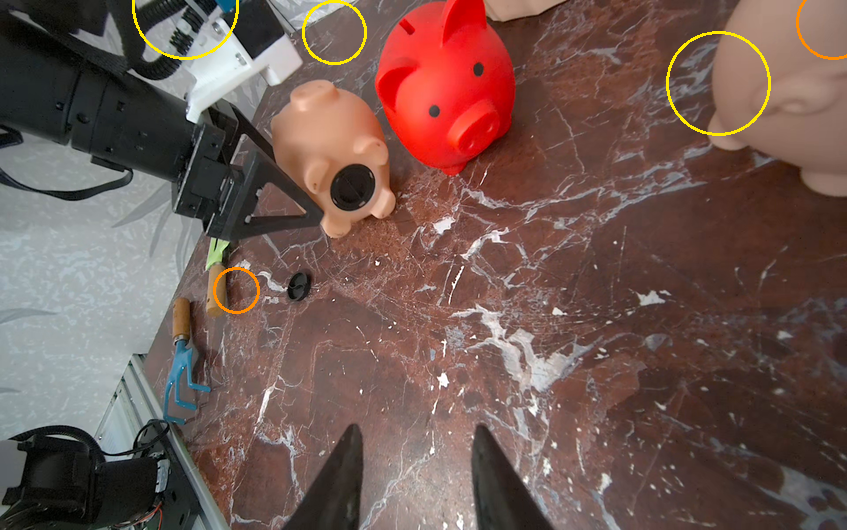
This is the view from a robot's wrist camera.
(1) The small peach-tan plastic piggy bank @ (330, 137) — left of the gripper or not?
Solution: Yes
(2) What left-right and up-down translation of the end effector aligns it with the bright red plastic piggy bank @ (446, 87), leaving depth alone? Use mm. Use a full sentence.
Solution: Centering the claw on the bright red plastic piggy bank @ (446, 87) means moving it 20 millimeters to the right and 99 millimeters up.
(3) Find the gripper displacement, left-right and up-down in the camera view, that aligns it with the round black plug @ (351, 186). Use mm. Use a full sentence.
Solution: The alignment correction needed for the round black plug @ (351, 186) in the end effector's frame is 61 millimeters to the left and 26 millimeters up.
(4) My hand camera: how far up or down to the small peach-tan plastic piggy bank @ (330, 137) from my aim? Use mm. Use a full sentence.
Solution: The end-effector-frame vertical offset from the gripper line to the small peach-tan plastic piggy bank @ (330, 137) comes out to 66 millimeters up.
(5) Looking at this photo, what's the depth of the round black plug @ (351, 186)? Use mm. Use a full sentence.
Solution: The camera sees the round black plug @ (351, 186) at a depth of 280 millimeters.
